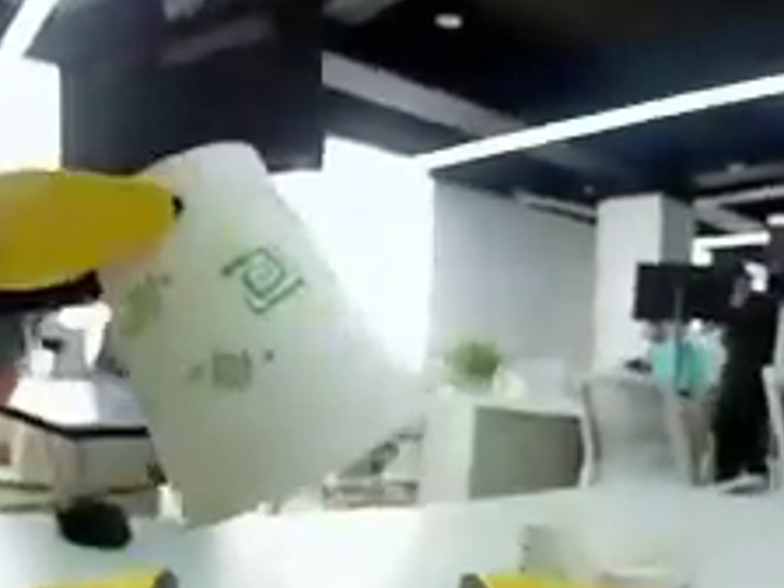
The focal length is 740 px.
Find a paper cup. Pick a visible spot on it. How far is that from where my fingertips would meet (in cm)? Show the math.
Where the fingertips would meet: at (365, 548), depth ≈ 12.8 cm
Paper cup: at (260, 372), depth ≈ 15.7 cm
Forward = object depth − fingertip depth = 15.7 − 12.8 = 2.9 cm
Right of the fingertips ≈ -2.0 cm
Down from the fingertips ≈ -2.8 cm
Total distance = √(forward² + right² + down²) = √(2.9² + (-2.0)² + (-2.8)²) = 4.5 cm
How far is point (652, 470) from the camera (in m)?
2.008
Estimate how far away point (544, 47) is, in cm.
407.1
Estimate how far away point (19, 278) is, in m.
0.170
